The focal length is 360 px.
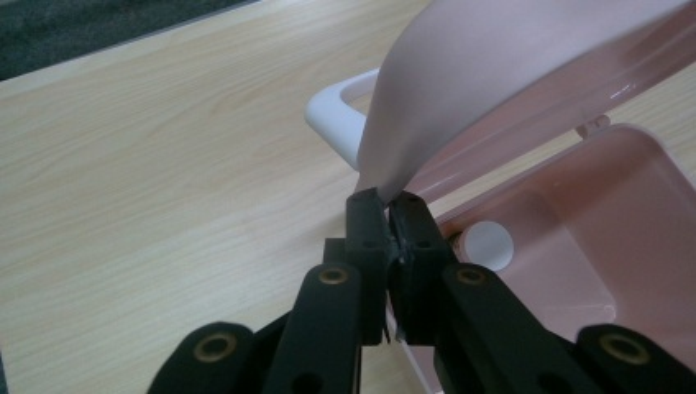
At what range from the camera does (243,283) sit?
319 millimetres

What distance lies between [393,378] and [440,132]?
280mm

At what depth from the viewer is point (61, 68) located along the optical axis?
36.2cm

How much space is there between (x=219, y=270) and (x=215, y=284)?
0.043ft

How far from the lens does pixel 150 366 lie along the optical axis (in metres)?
0.30

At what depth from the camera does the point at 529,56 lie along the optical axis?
0.235 ft

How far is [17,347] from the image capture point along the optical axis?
0.29 meters

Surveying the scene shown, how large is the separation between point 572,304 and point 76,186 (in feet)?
1.56

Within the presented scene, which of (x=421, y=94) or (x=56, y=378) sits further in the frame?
(x=56, y=378)

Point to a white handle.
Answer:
(332, 123)

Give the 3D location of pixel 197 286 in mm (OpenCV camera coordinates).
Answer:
(-134, 79, 315)

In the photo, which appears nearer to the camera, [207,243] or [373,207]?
[373,207]

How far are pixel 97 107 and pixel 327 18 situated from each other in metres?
0.26

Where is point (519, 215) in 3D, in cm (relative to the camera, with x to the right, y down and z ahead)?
(16.7, 1.8, 34.6)

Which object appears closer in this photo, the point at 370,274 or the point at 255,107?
the point at 370,274

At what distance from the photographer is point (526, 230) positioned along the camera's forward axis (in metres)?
0.34

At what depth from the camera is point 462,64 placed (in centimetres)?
7.7

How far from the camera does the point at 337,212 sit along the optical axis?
34.1 cm
